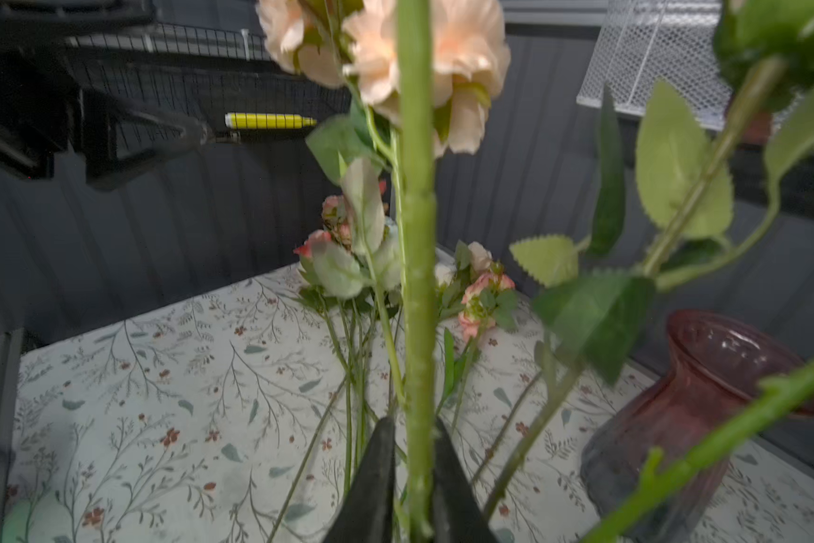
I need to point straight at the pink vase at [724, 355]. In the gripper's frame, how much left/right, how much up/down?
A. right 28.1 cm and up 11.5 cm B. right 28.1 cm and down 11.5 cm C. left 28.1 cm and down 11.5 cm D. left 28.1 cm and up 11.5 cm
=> B.
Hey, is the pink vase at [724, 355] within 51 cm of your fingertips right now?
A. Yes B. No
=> A.
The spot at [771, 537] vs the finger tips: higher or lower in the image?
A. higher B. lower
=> B.
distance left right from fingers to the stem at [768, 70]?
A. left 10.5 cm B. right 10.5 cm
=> B.
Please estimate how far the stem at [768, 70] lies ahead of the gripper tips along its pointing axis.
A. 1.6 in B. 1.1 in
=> A.
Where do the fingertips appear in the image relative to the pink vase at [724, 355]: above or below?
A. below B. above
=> A.
